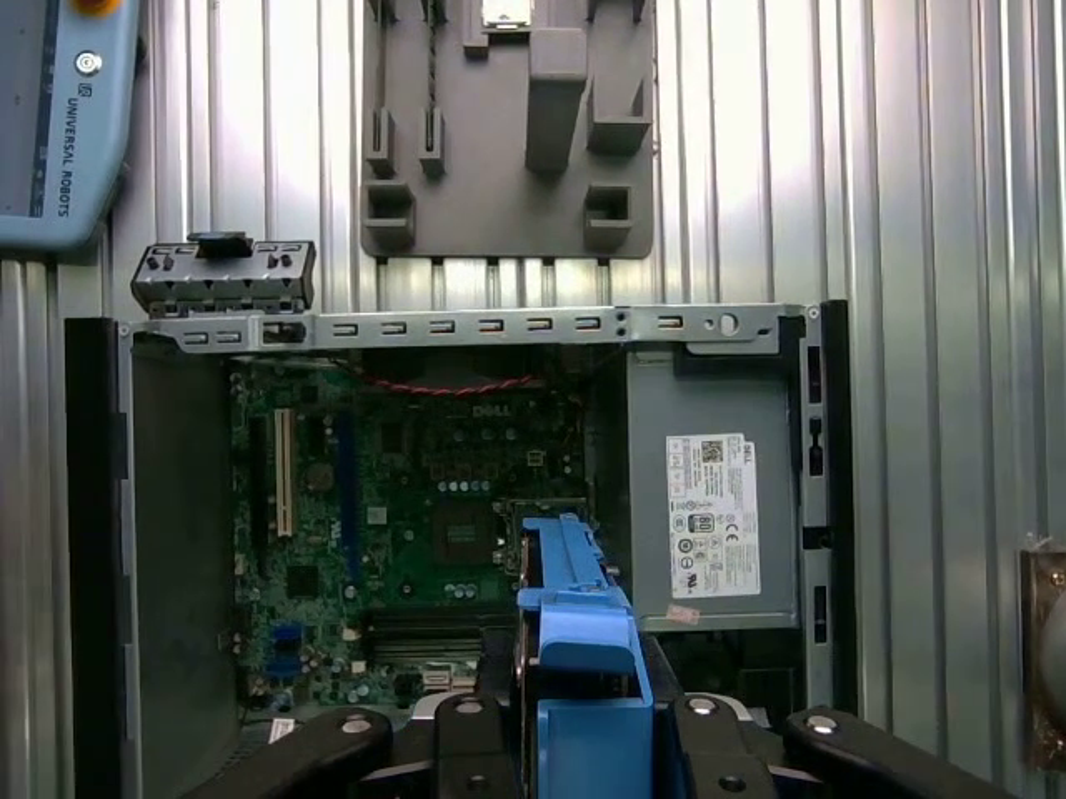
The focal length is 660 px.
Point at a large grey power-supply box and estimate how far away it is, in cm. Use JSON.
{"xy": [715, 498], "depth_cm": 31.4}
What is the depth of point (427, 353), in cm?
31.2
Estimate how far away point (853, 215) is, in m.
0.481
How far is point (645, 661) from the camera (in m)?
0.132
